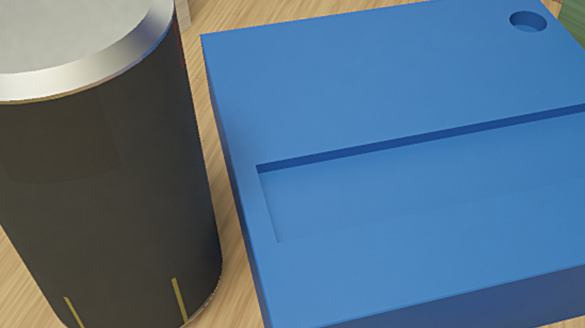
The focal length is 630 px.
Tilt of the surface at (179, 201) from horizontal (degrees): 90 degrees
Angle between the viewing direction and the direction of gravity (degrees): 43 degrees
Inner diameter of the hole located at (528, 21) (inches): 0.7 inches
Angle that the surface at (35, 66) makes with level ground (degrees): 2 degrees
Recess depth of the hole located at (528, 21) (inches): 0.3 inches
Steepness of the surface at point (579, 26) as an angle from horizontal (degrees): 90 degrees
